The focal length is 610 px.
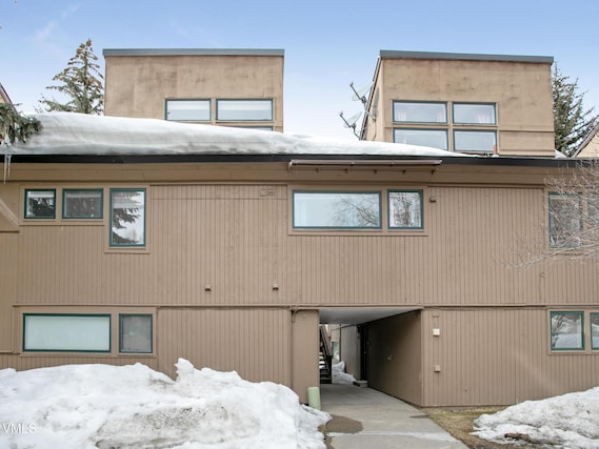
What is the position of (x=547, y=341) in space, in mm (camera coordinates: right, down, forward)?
(4802, 2259, 11771)

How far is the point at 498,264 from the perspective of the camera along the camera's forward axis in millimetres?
11822

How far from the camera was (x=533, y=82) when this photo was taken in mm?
15385

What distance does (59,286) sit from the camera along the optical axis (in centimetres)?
1143

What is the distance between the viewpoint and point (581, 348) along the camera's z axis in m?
11.8

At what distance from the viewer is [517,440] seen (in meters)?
8.91

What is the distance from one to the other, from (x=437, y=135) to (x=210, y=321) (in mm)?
7331

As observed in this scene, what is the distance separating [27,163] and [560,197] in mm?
10077

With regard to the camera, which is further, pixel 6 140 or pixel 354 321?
pixel 354 321

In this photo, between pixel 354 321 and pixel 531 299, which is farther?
pixel 354 321

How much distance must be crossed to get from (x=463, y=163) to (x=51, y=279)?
318 inches

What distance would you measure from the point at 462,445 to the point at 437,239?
416 cm

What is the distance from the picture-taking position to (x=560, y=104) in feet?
104

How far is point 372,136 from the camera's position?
1698 cm

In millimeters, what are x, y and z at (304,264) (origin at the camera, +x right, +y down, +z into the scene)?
(100, 760, 11547)

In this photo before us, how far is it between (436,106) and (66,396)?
10.8m

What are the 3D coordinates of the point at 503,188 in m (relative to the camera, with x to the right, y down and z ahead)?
(4.01, -0.70, 11.96)

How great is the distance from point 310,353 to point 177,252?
10.3ft

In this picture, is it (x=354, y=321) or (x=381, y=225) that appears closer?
(x=381, y=225)

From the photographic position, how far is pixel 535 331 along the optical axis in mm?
11786

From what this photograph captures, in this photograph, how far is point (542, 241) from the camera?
38.8ft
